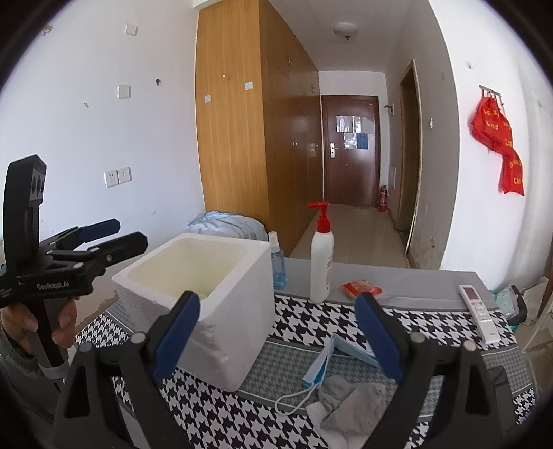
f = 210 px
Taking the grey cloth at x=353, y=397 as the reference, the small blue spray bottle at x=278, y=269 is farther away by 10 in.
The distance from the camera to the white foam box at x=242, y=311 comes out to 9 in.
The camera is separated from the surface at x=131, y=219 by 42 in.
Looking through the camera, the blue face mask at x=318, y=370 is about 9 in away.
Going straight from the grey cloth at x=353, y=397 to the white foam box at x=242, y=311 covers 7 in.
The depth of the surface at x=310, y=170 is 106 in.
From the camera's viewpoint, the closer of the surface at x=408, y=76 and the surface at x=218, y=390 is the surface at x=218, y=390.
